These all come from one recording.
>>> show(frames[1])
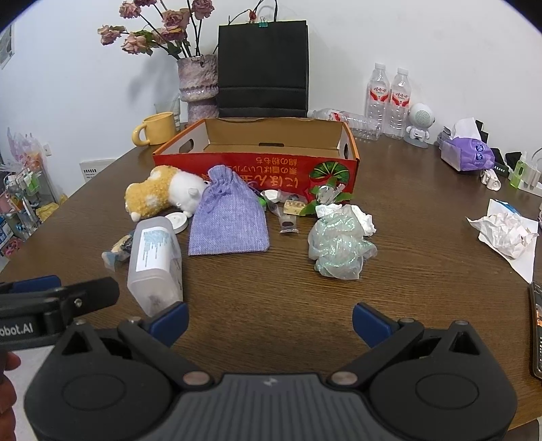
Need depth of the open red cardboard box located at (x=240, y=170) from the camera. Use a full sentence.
The distance from the camera to the open red cardboard box located at (x=240, y=170) is 36.8 cm.
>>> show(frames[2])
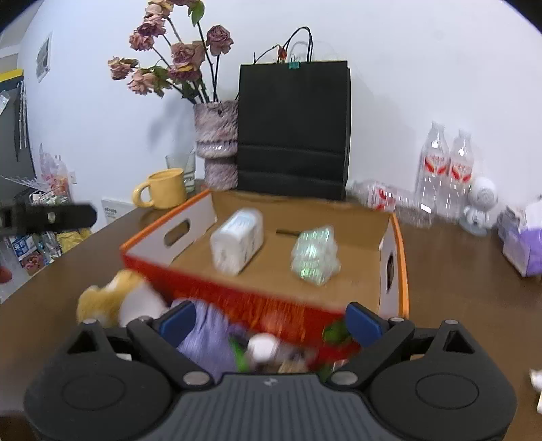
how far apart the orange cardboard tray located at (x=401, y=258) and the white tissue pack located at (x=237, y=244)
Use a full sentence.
The white tissue pack located at (x=237, y=244) lies at a distance from the orange cardboard tray located at (x=401, y=258) of about 20.2 cm.
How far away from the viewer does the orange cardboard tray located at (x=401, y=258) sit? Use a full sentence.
The estimated depth of the orange cardboard tray located at (x=401, y=258) from the camera is 25.5 cm.
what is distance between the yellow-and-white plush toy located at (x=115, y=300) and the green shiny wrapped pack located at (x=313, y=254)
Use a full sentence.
Between the yellow-and-white plush toy located at (x=115, y=300) and the green shiny wrapped pack located at (x=313, y=254), the distance is 24.0 cm.
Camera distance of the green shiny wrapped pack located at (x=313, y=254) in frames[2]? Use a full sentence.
The estimated depth of the green shiny wrapped pack located at (x=313, y=254) in frames[2] from the camera is 30.8 cm.
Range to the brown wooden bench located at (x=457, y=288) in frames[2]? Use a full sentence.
The distance from the camera to the brown wooden bench located at (x=457, y=288) in frames[2] comes out to 30.6 cm.
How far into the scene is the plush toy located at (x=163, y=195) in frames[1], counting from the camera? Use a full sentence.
The z-distance from the camera to the plush toy located at (x=163, y=195) in frames[1] is 34.1 cm.
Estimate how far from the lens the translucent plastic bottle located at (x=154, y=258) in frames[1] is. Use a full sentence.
The depth of the translucent plastic bottle located at (x=154, y=258) in frames[1] is 20.1 cm.
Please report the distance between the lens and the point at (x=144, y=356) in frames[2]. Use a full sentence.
The camera is separated from the point at (x=144, y=356) in frames[2] by 6.9 cm.
